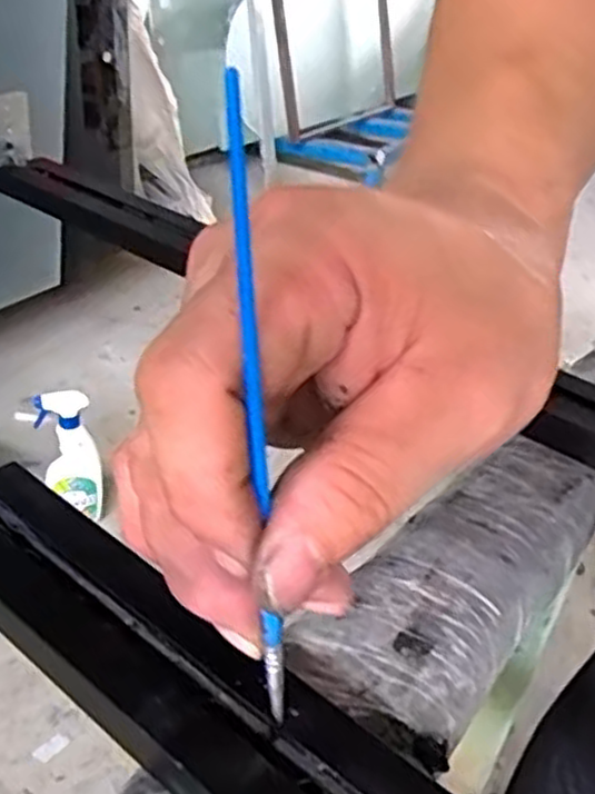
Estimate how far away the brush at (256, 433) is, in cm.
16.6
